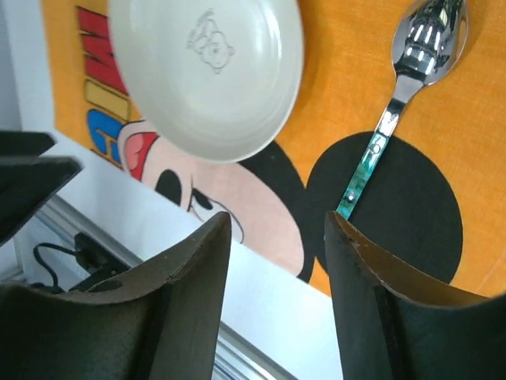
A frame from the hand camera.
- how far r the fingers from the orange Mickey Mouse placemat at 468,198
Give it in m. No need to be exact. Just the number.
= 0.16
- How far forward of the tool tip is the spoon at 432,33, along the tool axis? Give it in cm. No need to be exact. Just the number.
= 11
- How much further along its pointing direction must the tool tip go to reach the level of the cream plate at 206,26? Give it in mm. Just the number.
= 200
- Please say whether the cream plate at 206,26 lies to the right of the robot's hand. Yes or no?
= No.
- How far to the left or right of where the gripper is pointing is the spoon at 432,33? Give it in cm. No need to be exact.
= 9 right
